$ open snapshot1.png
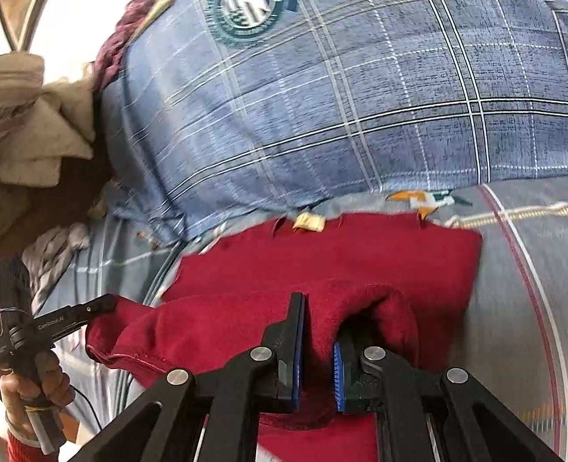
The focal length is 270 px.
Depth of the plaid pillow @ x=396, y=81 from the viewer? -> 27.3 centimeters.
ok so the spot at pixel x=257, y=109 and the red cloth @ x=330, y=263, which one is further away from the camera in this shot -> The spot at pixel x=257, y=109.
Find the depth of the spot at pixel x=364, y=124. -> 31.5 centimeters.
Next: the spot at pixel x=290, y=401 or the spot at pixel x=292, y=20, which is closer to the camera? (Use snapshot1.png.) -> The spot at pixel x=290, y=401.
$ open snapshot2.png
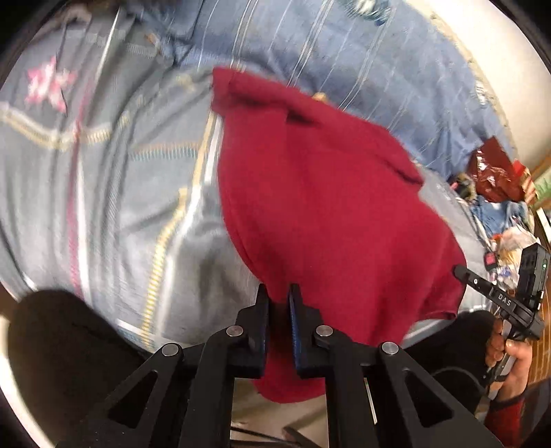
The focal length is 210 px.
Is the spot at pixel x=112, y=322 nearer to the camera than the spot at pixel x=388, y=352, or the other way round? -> The spot at pixel x=388, y=352.
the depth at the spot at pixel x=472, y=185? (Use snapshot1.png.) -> 28.8 centimeters.
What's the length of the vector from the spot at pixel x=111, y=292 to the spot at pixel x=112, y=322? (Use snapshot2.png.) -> 2.6 centimeters.
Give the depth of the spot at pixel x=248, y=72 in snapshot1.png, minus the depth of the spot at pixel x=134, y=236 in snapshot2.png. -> 20.3 centimeters.
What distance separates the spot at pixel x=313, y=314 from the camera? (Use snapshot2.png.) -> 9.1 centimeters.
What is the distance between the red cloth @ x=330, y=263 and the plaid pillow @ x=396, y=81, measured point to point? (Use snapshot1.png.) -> 22.9 centimeters.
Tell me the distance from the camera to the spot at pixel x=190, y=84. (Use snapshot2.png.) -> 28.6 centimeters.
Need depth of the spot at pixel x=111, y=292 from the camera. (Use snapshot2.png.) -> 12.9 centimeters.
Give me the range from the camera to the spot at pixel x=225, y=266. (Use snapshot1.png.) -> 36.1 centimeters.
